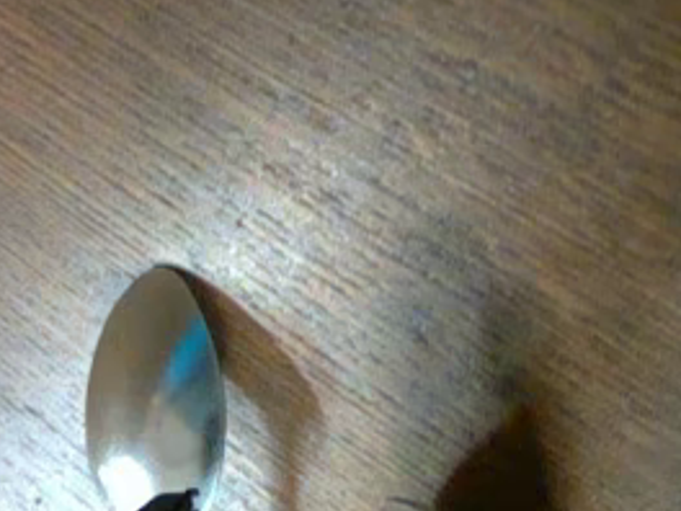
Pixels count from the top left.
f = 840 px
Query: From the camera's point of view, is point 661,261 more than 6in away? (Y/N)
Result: N.
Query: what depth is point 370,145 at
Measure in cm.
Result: Roughly 9.9cm.
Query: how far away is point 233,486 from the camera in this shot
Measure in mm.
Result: Roughly 142mm.
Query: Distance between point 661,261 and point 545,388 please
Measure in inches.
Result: Roughly 0.9in.
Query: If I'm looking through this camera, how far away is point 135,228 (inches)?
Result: Roughly 5.1in.
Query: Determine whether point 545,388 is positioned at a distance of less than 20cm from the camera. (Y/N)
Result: Y.
